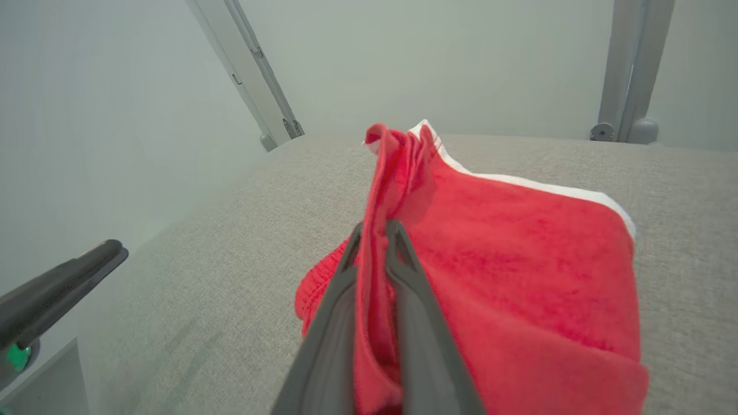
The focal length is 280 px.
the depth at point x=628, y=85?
Approx. 413 millimetres.
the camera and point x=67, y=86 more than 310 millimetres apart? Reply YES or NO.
YES.
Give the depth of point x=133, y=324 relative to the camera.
Approx. 284 millimetres.
